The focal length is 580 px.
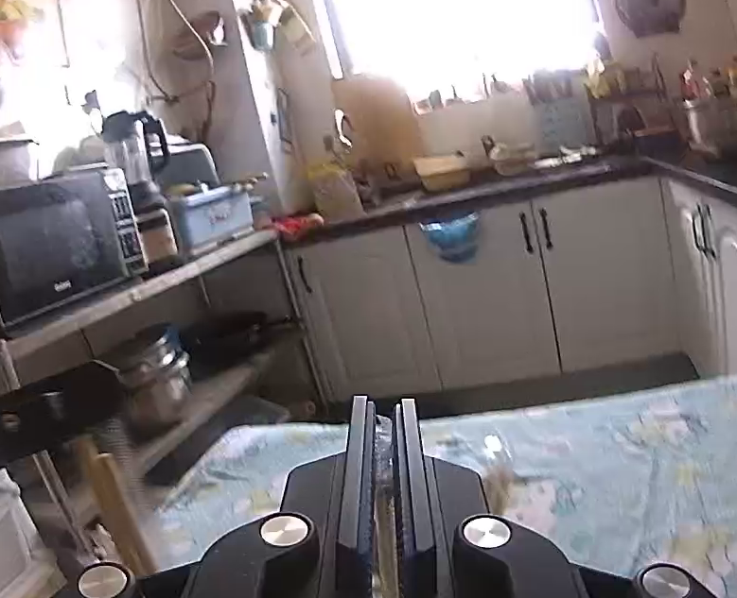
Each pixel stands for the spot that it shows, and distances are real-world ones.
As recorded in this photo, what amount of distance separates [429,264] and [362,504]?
1.787 m

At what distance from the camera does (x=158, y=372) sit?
4.311 feet

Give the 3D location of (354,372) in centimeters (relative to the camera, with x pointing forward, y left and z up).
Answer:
(206.4, 5.1, -26.3)

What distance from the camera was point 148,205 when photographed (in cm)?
141.3

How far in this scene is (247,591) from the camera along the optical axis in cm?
6.6

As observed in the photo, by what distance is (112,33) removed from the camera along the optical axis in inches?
69.55

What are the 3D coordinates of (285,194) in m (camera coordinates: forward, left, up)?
(2.282, 0.333, 0.417)

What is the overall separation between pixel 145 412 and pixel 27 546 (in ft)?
1.508

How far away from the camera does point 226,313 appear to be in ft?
6.932

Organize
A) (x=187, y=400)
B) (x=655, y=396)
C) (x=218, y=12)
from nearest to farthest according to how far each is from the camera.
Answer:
(x=655, y=396), (x=187, y=400), (x=218, y=12)

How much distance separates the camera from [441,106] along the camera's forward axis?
2.268 m

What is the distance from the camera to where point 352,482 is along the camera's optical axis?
96 millimetres

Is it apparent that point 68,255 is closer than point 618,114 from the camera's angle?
Yes

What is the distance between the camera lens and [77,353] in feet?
4.925

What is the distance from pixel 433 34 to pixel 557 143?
2.297ft

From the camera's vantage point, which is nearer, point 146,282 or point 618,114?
point 146,282

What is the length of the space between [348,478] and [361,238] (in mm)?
1822

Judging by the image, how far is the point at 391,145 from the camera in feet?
7.590

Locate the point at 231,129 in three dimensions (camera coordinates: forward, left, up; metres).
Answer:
(2.172, 0.541, 0.660)

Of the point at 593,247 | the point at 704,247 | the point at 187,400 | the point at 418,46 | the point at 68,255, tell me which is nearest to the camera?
the point at 68,255

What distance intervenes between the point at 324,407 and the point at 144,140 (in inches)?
43.00

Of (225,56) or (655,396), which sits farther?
(225,56)

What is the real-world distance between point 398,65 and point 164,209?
1341 millimetres
